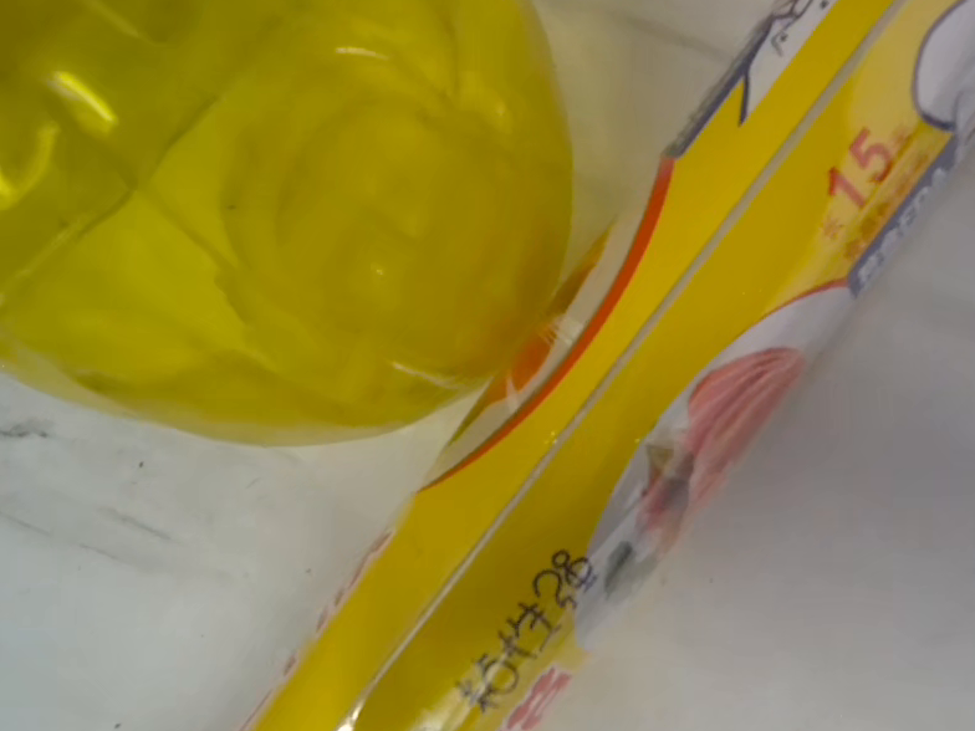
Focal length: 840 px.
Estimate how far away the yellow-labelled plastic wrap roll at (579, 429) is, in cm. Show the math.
Real size: about 3.6 cm
Edge pixels: (505, 375), (690, 512)
Size in pixels = sqrt((690 - 505)^2 + (512 - 375)^2) = 230 px
Distance = focal length * real size / size in pixels = 840 * 3.6 / 230 = 13.1 cm
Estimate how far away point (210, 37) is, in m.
0.078
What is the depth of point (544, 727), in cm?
16.0
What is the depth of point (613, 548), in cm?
12.8
